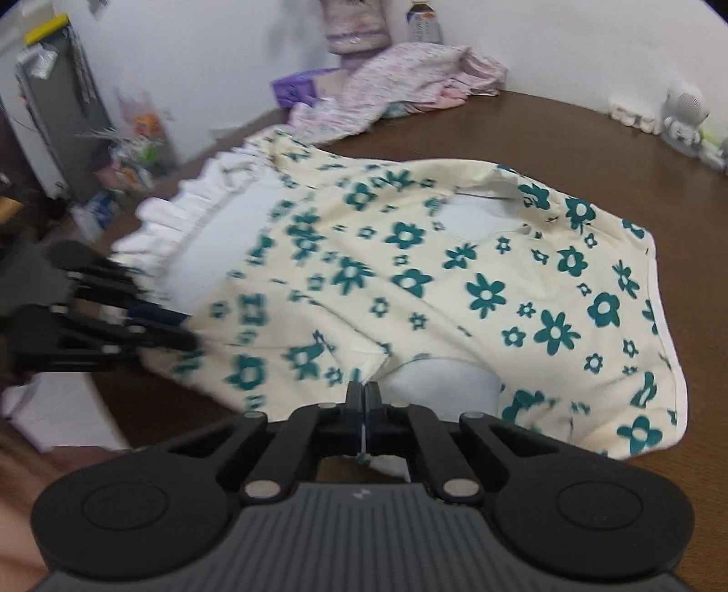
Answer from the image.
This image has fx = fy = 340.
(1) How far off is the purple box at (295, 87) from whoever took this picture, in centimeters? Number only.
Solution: 56.2
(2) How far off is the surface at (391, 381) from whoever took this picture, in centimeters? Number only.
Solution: 19.5
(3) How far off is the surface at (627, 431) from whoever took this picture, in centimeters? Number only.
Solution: 14.1
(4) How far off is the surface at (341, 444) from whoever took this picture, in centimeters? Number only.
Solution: 9.1
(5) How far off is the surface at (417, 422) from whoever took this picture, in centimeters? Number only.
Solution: 8.7
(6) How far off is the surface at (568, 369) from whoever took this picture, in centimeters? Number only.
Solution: 17.0
